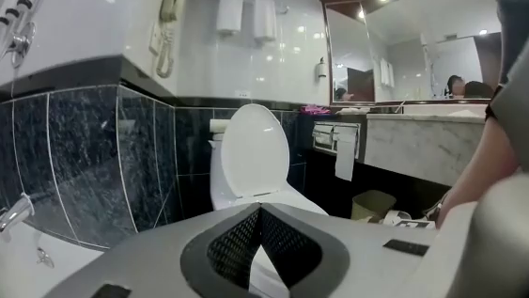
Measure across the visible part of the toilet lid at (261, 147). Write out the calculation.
True span ≈ 34.3 cm
Endpoints: (221, 155), (287, 143)
Span in pixels = sqrt((287 - 221)^2 + (155 - 143)^2) = 67 px
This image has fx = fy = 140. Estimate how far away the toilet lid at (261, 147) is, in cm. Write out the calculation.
Depth = focal length * true span / span in pixels = 140 * 34.3 / 67 = 71.7 cm
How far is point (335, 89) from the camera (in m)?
1.123
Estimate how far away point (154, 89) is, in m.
0.417
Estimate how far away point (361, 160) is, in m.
0.573
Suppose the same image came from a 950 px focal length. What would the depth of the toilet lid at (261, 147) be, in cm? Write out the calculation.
Depth = focal length * true span / span in pixels = 950 * 34.3 / 67 = 486.3 cm
